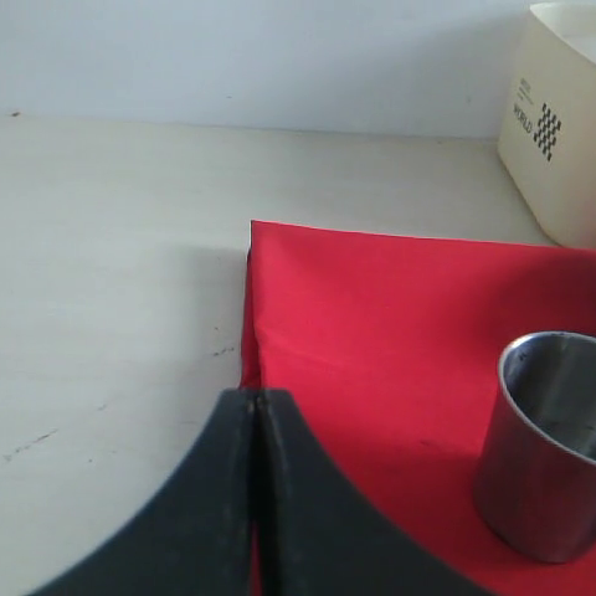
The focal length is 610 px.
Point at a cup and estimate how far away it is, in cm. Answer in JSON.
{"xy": [565, 448], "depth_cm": 23.1}
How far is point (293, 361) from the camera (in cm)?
35.6
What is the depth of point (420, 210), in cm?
54.1
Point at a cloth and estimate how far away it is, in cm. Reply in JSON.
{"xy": [379, 311], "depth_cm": 40.4}
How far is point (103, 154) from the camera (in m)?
0.595
